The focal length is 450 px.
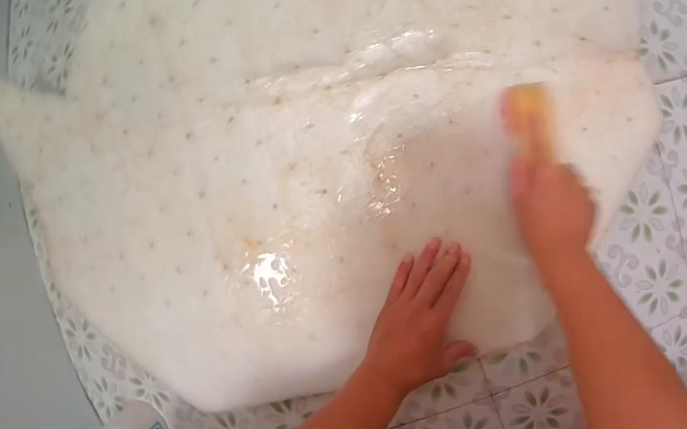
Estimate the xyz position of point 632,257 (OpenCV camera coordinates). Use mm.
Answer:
(345, 50, 454)

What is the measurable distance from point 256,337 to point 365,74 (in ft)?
1.019

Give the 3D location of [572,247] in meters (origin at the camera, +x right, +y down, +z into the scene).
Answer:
(0.189, 0.027, 0.333)

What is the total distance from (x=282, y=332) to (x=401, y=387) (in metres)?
0.155

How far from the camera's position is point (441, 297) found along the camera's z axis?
0.426 metres

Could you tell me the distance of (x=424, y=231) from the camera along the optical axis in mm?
461

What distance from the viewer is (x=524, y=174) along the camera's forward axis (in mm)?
406

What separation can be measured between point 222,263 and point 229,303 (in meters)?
0.046

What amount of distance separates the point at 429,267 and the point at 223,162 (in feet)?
0.839

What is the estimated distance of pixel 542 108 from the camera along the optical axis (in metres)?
0.417

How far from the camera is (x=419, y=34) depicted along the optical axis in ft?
1.433

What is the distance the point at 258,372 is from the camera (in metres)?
0.499

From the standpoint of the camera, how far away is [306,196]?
476 millimetres

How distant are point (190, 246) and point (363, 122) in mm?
245

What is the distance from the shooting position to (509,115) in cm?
42.9

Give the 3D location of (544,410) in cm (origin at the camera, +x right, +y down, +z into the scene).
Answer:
(24.3, 25.1, 48.2)

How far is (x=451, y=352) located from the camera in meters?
0.431
